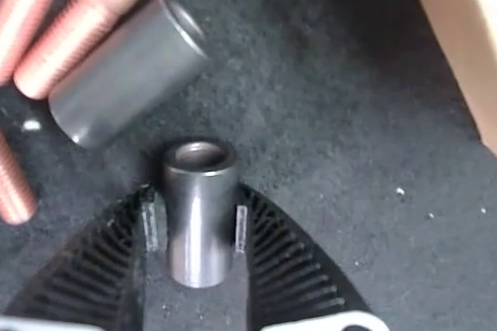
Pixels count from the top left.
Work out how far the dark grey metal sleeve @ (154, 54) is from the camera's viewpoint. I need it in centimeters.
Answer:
10.6 centimeters or so.
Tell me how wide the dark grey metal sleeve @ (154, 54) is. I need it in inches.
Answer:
It's about 0.8 inches across.
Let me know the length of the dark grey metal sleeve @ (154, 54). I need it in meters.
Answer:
Roughly 0.043 meters at its longest.
